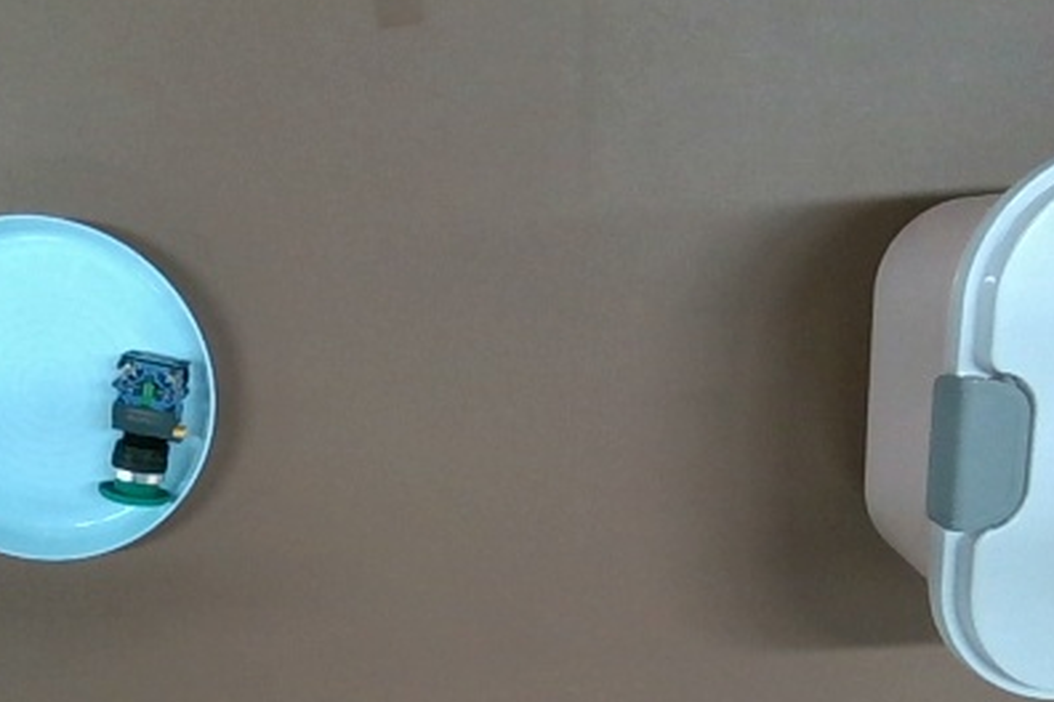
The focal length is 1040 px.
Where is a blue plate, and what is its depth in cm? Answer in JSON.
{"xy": [1, 333], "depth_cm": 54.9}
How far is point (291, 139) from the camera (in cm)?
52.8
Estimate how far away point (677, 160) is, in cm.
53.3
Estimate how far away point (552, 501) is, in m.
0.580
